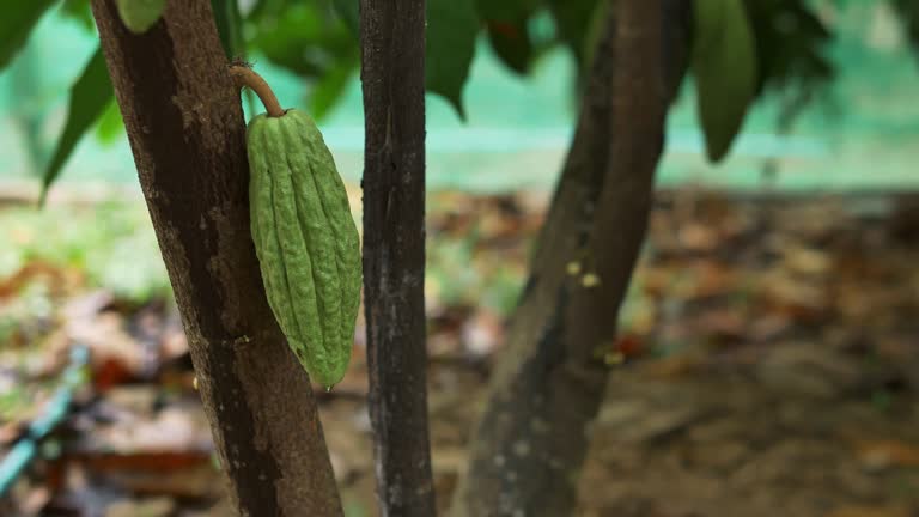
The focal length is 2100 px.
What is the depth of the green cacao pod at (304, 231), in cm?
127.5
